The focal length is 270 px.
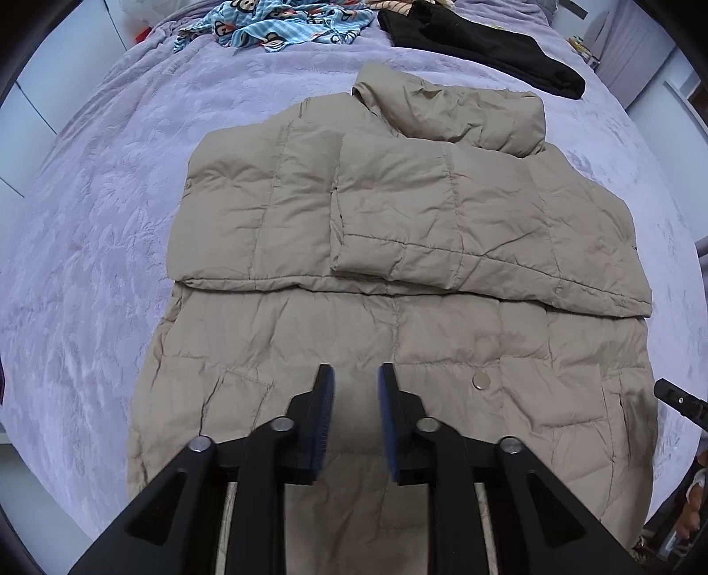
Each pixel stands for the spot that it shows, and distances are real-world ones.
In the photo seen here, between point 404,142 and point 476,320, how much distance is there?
0.538ft

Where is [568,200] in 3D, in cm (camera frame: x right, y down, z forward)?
(21.4, -10.2, 20.0)

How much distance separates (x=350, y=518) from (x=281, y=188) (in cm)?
25.0

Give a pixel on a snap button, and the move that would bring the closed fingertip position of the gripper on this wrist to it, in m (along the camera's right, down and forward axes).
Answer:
(479, 380), offset (0.093, 0.023, 0.053)

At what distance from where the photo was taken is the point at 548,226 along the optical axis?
0.194 meters

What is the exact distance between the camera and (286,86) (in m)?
0.281

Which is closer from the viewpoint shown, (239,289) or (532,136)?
(239,289)

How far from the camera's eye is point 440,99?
0.221 metres

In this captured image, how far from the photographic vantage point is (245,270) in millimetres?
187

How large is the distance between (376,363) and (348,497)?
95 mm

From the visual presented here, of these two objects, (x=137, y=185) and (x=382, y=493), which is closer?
(x=382, y=493)

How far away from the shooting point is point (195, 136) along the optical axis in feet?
0.856

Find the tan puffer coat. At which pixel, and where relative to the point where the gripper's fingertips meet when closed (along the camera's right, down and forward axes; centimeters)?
(398,319), offset (3.1, -2.2, 6.6)

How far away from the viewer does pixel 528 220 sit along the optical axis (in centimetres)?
19.4

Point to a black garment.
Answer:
[482, 44]

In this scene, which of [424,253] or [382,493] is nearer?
[382,493]

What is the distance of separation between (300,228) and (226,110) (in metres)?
0.254

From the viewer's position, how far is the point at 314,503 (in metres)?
0.142

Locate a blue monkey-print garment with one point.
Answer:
(283, 26)

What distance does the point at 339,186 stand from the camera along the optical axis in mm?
208

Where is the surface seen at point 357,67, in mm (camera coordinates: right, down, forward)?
(2, -355, 300)
